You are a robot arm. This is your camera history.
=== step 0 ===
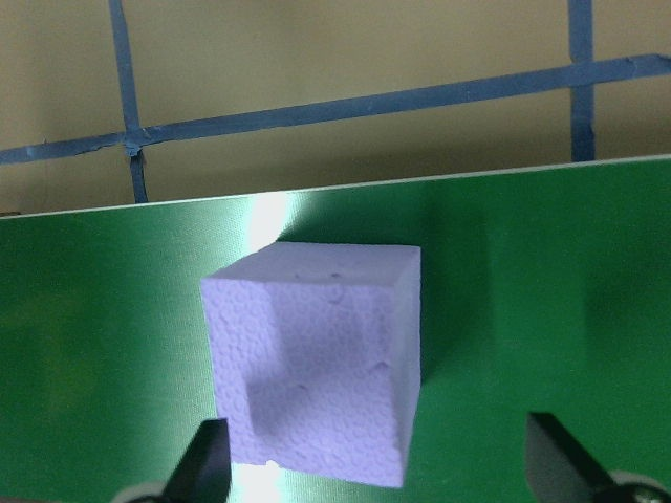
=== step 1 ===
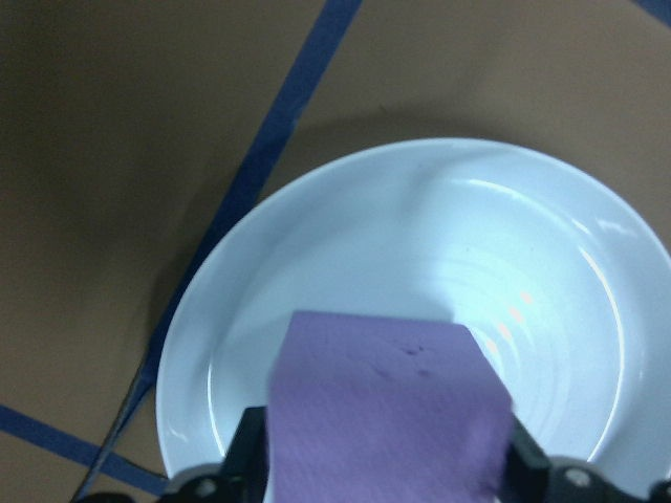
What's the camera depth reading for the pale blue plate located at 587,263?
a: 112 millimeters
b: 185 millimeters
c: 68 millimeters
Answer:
b
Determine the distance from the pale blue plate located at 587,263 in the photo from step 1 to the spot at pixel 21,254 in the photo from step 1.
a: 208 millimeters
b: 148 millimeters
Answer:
a
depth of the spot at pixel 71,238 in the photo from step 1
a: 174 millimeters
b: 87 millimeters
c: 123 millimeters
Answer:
a
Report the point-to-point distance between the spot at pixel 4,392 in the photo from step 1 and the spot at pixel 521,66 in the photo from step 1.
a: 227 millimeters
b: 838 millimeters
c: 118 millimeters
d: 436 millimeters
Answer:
a
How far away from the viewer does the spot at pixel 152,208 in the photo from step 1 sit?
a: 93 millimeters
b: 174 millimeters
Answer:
b
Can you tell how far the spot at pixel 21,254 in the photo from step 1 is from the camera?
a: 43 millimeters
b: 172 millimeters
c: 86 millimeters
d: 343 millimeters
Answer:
b
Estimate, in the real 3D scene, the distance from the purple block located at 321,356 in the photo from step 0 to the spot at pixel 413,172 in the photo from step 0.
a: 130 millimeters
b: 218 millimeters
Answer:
a
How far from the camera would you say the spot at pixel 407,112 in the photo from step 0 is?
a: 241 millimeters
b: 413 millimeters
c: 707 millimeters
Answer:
a
